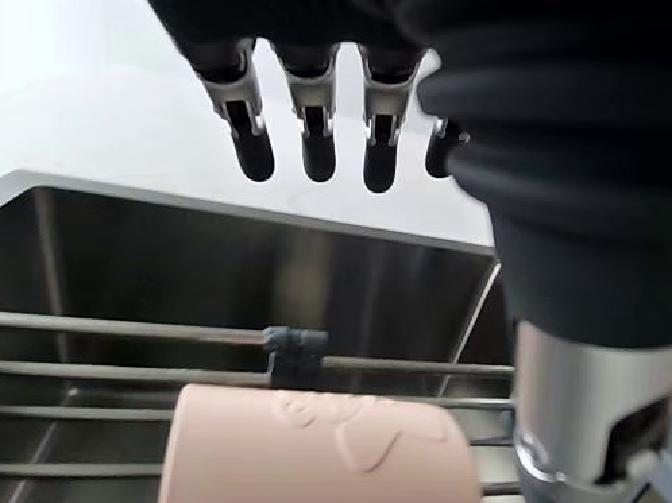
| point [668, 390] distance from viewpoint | 2.5 inches. |
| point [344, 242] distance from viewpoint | 12.9 inches. |
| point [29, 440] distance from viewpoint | 9.1 inches. |
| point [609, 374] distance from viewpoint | 2.4 inches. |
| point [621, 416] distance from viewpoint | 2.5 inches. |
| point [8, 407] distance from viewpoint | 7.7 inches. |
